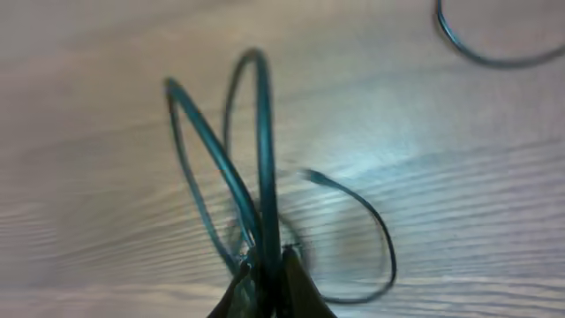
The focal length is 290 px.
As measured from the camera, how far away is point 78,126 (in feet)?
1.40

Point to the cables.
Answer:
(263,151)

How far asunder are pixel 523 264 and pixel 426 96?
0.18 metres

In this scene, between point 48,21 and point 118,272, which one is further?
point 48,21

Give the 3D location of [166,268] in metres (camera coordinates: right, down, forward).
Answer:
(-0.138, 0.135, 0.345)

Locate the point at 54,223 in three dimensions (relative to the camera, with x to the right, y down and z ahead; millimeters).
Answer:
(-322, 95, 404)

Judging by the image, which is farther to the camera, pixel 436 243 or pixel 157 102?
pixel 157 102

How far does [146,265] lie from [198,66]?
26.6 cm

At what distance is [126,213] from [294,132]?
24.5 cm

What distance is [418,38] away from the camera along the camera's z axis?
0.32m

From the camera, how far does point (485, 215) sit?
268mm

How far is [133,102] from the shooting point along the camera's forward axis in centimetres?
40.7

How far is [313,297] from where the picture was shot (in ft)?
0.20

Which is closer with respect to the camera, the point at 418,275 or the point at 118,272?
the point at 418,275

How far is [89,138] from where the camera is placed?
41.7 cm

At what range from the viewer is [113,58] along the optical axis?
435 mm

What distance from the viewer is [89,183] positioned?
1.316ft

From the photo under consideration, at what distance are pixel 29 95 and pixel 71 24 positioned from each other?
137 mm
